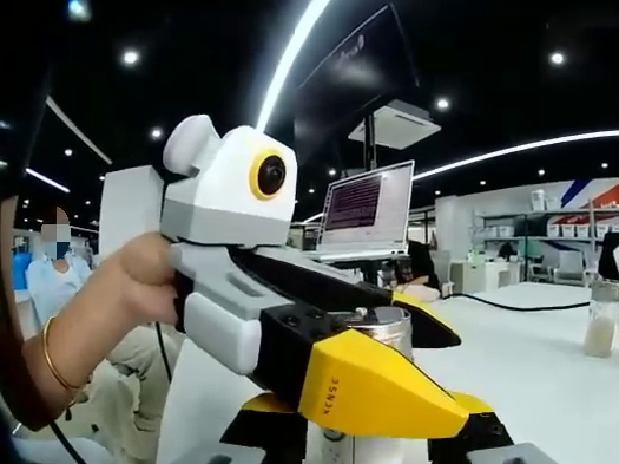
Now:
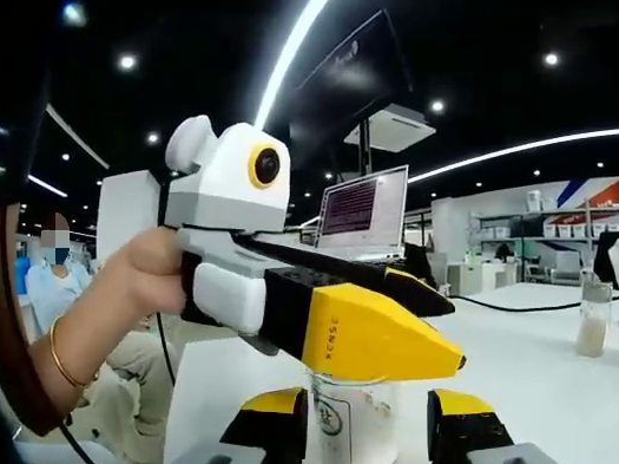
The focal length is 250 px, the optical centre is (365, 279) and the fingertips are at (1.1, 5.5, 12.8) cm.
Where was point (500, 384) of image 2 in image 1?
[503, 383]
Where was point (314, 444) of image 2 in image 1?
[315, 451]
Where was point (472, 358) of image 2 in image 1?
[475, 359]
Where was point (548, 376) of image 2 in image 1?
[556, 377]
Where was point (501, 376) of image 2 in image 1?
[508, 376]
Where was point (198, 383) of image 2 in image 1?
[195, 379]
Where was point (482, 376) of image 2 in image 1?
[485, 375]
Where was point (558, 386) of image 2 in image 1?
[566, 388]
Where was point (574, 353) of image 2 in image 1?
[582, 354]
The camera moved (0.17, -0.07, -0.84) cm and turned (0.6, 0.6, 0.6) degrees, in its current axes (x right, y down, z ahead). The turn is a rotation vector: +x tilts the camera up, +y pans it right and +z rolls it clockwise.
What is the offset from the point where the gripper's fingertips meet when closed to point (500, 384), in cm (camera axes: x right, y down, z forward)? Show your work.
In image 1: (503, 383)
Lens distortion: too large to triangulate
Estimated depth ~ 19.4 cm
Right of the camera ~ 12.6 cm
Down from the camera ~ 9.8 cm
Offset = (right, down, depth) - fingertips = (12.6, 9.8, 19.4) - (1.1, 5.5, 12.8) = (11.5, 4.3, 6.6) cm
Would the fingertips close on that exact spot? no
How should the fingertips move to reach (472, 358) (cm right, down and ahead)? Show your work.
In image 1: (475, 359)
Lens distortion: too large to triangulate
Estimated depth ~ 26.2 cm
Right of the camera ~ 12.4 cm
Down from the camera ~ 9.2 cm
Offset = (right, down, depth) - fingertips = (12.4, 9.2, 26.2) - (1.1, 5.5, 12.8) = (11.3, 3.7, 13.4) cm
Would the fingertips close on that exact spot? no
